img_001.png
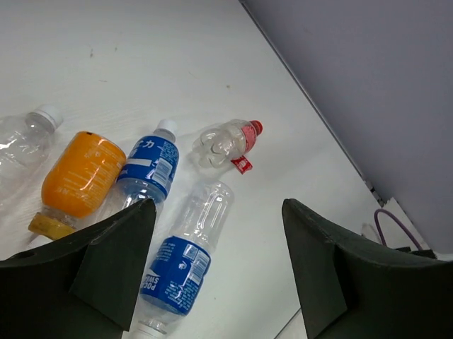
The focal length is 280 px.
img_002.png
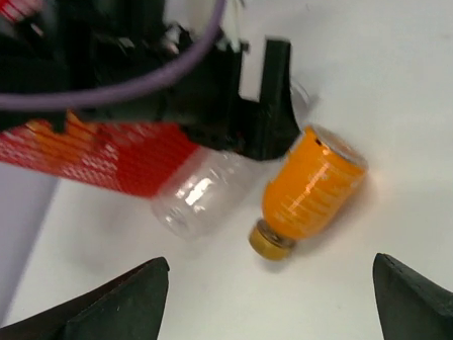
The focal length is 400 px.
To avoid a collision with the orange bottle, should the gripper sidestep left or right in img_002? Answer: left
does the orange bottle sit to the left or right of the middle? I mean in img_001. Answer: left
